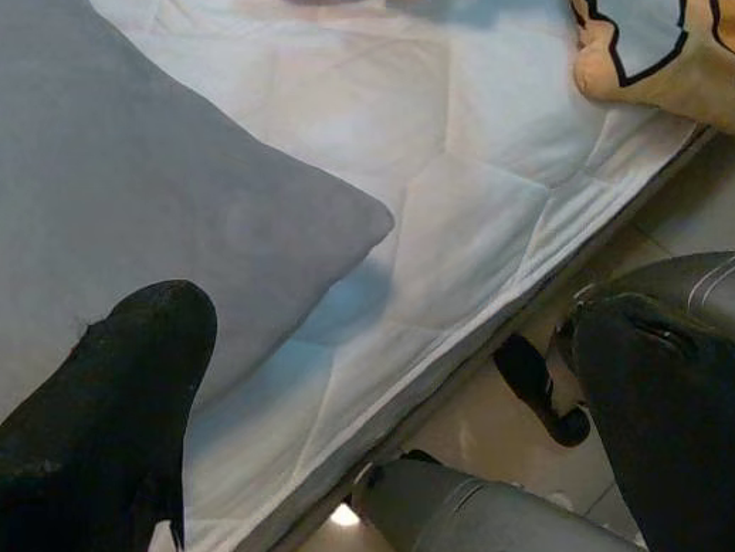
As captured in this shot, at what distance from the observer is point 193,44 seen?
400mm

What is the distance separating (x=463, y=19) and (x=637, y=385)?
0.378 metres

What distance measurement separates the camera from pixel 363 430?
0.409 m

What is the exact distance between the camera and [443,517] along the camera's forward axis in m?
0.416

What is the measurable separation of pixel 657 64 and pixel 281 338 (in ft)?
1.057

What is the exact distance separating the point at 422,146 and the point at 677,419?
0.319m

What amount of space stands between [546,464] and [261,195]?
2.535 feet

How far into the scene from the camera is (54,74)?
21.9 cm

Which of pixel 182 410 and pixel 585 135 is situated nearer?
pixel 182 410

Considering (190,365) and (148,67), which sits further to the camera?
(148,67)

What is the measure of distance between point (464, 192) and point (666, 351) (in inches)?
12.08

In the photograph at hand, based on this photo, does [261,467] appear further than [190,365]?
Yes

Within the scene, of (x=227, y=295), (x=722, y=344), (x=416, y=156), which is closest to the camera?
(x=722, y=344)

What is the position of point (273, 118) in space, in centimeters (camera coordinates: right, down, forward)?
(-6.1, -10.1, 37.7)

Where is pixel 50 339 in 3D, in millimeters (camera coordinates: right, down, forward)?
(-111, 23, 202)

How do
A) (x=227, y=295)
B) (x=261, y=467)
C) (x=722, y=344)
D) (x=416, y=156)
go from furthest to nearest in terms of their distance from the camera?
(x=416, y=156), (x=261, y=467), (x=227, y=295), (x=722, y=344)

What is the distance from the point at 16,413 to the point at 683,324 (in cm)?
8.6

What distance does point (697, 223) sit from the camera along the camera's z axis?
100.0 cm

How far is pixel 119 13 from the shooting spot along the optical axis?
0.416 meters

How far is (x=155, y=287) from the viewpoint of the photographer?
9.5 centimetres

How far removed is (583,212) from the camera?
44.0 centimetres

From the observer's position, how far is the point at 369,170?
0.370 m

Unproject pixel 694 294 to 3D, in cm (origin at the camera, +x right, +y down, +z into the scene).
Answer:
(26.3, 1.5, 48.5)
